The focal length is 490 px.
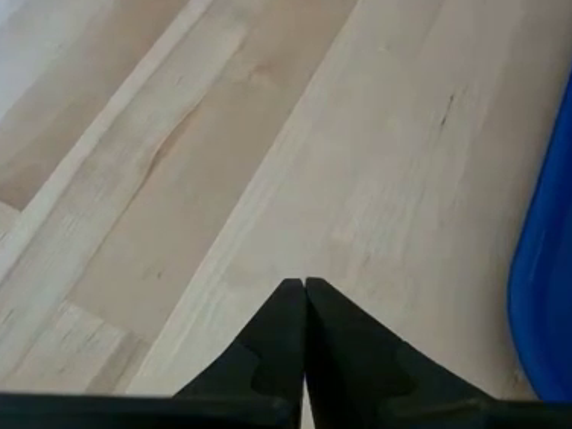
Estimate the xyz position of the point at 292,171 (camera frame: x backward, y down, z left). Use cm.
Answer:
(-25.0, -2.2, -0.3)

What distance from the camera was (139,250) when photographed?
228 millimetres

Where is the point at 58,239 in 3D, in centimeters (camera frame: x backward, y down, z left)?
(-22.7, 1.2, 10.8)

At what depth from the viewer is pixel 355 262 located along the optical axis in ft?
0.76

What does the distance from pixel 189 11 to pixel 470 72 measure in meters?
0.17

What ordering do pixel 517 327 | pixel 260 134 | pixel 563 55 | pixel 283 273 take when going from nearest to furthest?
pixel 517 327 → pixel 283 273 → pixel 260 134 → pixel 563 55

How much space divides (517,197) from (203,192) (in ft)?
0.51

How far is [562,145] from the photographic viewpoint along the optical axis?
237 millimetres

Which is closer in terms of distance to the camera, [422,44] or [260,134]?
[260,134]

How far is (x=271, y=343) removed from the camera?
0.07 m

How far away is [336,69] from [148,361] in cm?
18.5

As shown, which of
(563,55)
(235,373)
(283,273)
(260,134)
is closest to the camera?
(235,373)

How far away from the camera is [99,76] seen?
27.3 centimetres

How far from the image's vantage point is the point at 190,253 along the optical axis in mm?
228

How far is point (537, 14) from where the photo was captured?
30.4 cm

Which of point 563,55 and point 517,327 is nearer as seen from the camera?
point 517,327

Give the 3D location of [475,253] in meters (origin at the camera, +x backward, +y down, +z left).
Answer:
(-0.235, 0.018, -0.088)

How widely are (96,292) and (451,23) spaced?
250 mm

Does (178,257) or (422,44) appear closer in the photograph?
(178,257)

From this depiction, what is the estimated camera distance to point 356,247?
234 millimetres

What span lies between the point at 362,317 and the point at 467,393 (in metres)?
0.03

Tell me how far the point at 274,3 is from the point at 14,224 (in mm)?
196

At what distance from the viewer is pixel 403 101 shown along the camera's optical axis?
10.73 inches
